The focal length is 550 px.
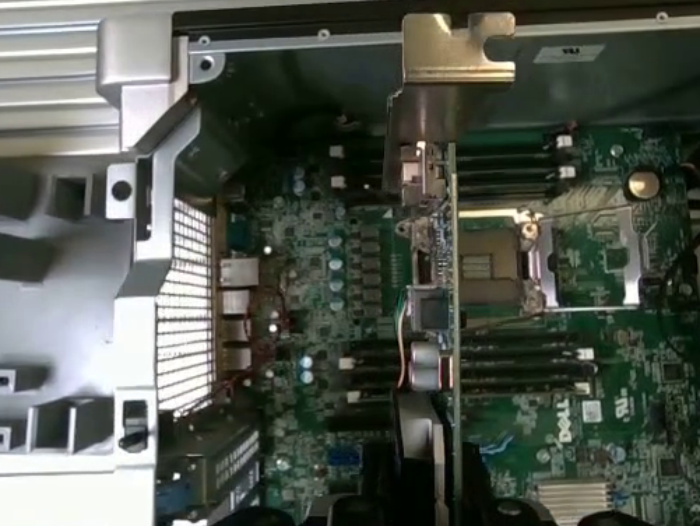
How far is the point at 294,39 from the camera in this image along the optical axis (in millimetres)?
225

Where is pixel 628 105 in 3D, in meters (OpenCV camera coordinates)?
(0.168, -0.095, 0.322)

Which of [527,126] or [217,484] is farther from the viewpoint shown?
[527,126]

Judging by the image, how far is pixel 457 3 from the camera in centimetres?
22.0

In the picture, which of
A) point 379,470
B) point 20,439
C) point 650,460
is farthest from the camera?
point 20,439

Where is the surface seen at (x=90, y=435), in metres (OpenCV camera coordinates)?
(-0.168, 0.112, 0.362)

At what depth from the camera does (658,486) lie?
0.338 m

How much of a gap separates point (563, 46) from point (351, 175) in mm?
156

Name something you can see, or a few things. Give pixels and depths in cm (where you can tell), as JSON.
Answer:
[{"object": "gpu", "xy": [436, 283]}, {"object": "CPU socket", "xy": [495, 262], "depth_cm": 35.7}]

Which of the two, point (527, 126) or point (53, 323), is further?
point (53, 323)

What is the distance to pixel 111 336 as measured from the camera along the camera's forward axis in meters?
0.389

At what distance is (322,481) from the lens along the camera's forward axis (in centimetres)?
35.6

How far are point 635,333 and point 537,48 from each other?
20.0 cm

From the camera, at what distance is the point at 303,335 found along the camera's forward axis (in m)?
0.365

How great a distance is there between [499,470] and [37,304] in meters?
0.335

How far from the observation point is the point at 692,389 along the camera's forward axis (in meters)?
0.342

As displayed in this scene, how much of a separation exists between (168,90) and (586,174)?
268 millimetres

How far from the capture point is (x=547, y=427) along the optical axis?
0.347 metres
